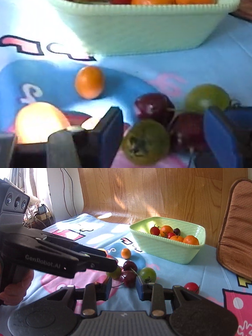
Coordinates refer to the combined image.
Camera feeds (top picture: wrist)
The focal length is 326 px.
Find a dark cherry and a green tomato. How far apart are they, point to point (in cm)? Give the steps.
Dark cherry: pixel (187, 127), depth ≈ 18.9 cm
Green tomato: pixel (147, 143), depth ≈ 17.1 cm
Difference in the image plane ≈ 2.3 cm
Depth difference = 18.9 − 17.1 = 1.8 cm
Straight-line distance = √(difference in the image plane² + depth difference²) = √(2.3² + 1.8²) = 2.9 cm
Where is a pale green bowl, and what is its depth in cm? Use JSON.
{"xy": [135, 27], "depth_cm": 24.5}
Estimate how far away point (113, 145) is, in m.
0.12
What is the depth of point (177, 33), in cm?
27.0
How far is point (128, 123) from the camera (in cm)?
20.6
